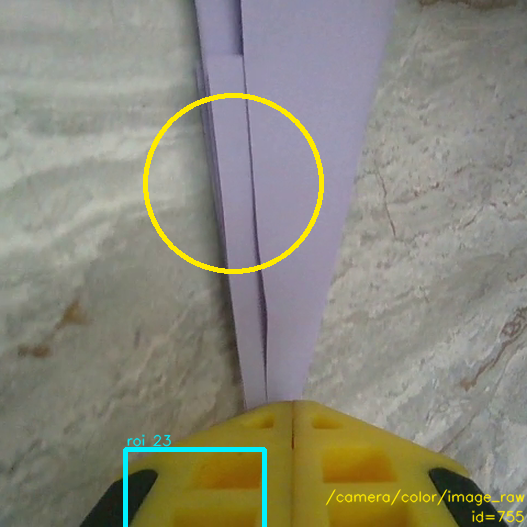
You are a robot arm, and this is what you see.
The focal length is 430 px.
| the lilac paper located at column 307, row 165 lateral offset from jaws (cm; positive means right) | 0.3 |
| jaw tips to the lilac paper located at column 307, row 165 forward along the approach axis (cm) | 1.9 |
